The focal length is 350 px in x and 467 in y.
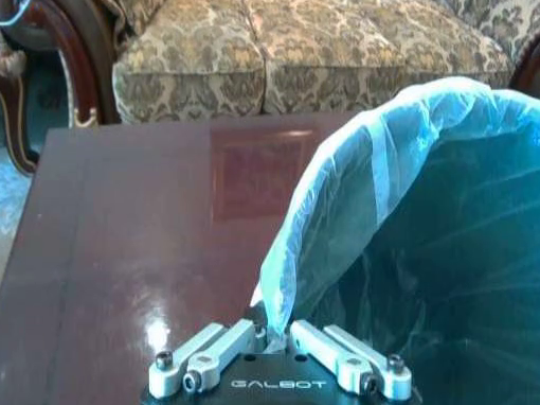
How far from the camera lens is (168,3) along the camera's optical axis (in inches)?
52.52

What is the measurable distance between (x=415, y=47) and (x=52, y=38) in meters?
1.294

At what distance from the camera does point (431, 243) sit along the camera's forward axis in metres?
0.332

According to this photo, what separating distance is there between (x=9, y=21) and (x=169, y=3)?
0.560 meters

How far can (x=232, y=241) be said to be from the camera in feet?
2.013

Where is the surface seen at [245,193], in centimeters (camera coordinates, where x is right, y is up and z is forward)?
(-5.2, 1.4, 69.8)

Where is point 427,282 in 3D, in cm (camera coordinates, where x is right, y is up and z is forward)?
(15.7, -6.0, 35.4)

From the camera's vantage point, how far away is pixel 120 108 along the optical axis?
114.4cm

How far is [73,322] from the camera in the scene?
18.97 inches

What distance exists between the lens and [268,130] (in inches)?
33.73

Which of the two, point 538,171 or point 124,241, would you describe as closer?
point 538,171

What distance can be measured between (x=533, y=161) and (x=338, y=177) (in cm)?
15.2

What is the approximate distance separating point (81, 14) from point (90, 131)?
1.396 feet

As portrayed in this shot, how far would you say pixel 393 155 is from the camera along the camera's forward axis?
9.12 inches

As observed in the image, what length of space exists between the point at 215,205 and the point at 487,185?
47.6 centimetres

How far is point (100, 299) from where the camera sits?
509 mm

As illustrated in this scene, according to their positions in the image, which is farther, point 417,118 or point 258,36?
point 258,36

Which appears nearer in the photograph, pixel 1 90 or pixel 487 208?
pixel 487 208

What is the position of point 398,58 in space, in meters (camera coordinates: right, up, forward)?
(0.481, 0.405, 1.317)

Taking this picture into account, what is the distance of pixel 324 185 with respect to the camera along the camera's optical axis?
0.692 feet

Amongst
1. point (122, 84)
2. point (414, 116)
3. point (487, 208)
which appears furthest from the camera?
point (122, 84)

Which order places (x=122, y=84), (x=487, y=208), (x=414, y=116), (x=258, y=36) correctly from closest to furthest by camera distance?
(x=414, y=116) → (x=487, y=208) → (x=122, y=84) → (x=258, y=36)

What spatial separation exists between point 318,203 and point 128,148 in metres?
0.646
